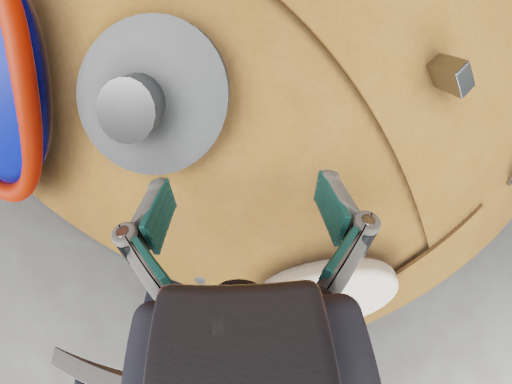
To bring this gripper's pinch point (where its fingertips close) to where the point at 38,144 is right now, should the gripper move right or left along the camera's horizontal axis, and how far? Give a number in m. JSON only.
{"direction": "left", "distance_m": 0.163}

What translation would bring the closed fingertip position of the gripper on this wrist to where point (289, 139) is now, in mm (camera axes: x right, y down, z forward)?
(34, -38, 22)

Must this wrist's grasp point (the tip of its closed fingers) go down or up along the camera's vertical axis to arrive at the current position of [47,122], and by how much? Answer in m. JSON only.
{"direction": "up", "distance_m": 0.057}

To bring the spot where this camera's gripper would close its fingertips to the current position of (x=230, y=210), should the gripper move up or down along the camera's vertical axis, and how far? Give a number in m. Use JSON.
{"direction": "down", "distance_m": 0.021}

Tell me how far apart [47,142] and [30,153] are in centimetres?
3.4

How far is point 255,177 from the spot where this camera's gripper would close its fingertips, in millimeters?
44

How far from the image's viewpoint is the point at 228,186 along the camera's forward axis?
0.600 ft

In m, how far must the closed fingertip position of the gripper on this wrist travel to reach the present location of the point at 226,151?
0.042

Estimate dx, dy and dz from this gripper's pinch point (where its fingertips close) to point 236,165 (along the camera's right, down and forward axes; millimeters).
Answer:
(-8, -19, 34)

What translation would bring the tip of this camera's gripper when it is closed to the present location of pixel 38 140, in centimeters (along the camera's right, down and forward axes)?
(-16.1, -3.7, -4.1)

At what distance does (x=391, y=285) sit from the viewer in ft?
0.842

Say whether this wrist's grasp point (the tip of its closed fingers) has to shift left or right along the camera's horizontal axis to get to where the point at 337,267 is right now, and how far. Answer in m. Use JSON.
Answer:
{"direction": "right", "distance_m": 0.040}

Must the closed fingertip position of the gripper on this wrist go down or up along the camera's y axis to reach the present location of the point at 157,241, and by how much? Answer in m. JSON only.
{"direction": "down", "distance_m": 0.030}

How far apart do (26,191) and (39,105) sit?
0.090 metres

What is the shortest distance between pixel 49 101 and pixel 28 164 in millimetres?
55

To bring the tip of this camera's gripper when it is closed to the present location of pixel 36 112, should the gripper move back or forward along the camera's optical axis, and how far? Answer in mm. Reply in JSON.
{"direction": "back", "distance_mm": 53}

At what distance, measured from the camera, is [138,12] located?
0.088m

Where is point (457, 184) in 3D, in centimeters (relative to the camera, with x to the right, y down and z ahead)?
(27.2, -1.0, 18.9)

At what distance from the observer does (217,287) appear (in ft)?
0.114

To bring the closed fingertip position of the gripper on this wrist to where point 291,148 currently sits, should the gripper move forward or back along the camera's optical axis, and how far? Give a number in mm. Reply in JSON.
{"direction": "forward", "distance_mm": 27}
